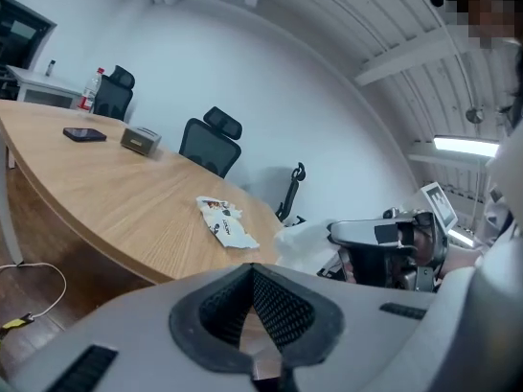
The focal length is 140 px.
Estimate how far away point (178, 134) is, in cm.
151.9
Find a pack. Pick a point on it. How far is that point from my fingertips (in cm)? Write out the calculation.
Where the fingertips would meet: pixel (258, 260), depth ≈ 11.0 cm
Pack: pixel (224, 221), depth ≈ 31.0 cm
Ahead = object depth − fingertip depth = 31.0 − 11.0 = 20.0 cm
Right of the fingertips ≈ -6.0 cm
Down from the fingertips ≈ 0.7 cm
Total distance = √(ahead² + right² + down²) = √(20.0² + (-6.0)² + 0.7²) = 20.9 cm
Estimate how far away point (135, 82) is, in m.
1.25
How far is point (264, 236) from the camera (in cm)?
46.1
